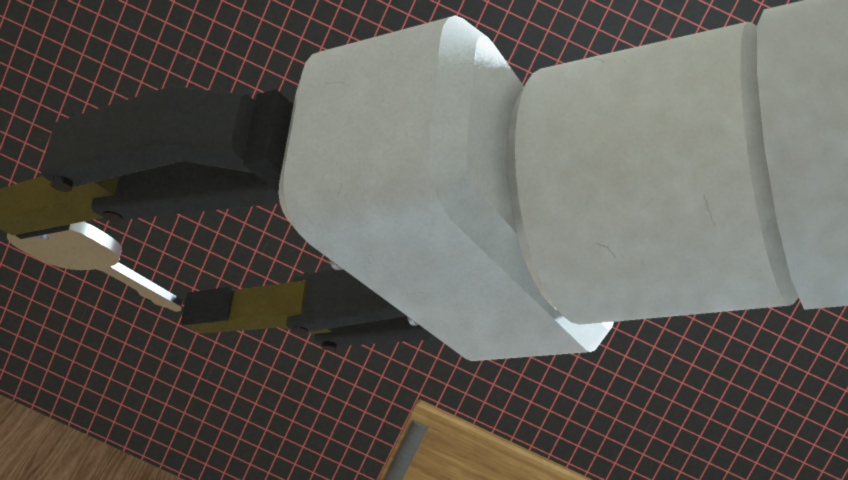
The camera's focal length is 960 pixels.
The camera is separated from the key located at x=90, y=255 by 0.8 ft.
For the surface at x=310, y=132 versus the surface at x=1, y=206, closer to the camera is the surface at x=310, y=132.
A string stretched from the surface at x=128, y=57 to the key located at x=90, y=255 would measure 7.8 ft.
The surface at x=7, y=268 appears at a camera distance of 8.5 ft.
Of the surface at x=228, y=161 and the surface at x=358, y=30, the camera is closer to the surface at x=228, y=161.
